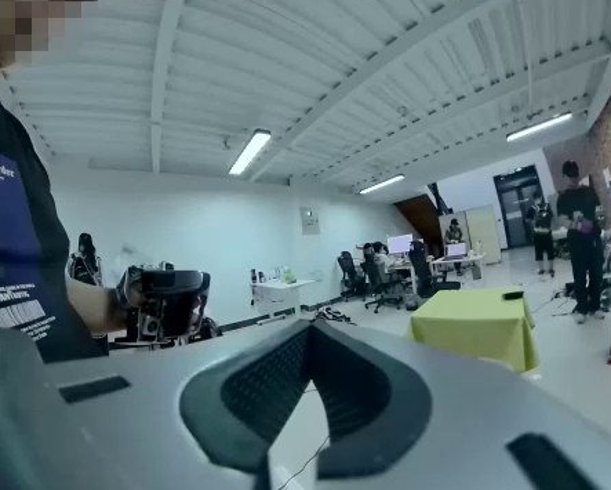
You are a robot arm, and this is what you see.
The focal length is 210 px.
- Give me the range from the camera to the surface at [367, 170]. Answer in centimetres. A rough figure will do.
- 453 cm
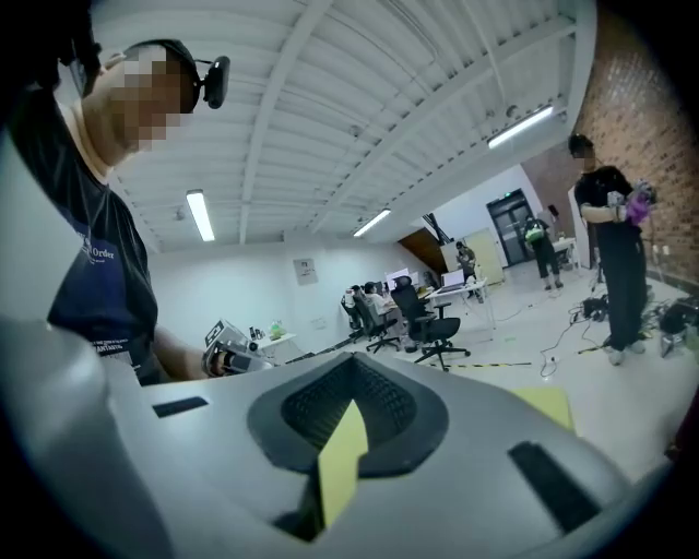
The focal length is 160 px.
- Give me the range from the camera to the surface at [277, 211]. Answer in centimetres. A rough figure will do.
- 283 cm
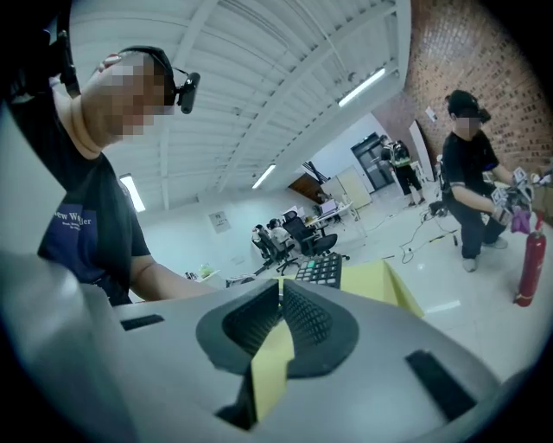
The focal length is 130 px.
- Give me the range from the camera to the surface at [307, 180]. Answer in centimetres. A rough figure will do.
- 564 cm
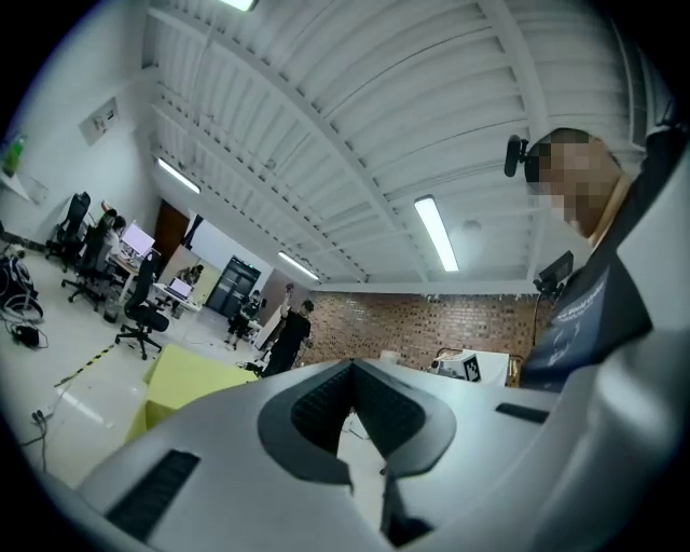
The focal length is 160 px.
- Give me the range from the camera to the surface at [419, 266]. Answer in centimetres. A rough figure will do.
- 256 cm
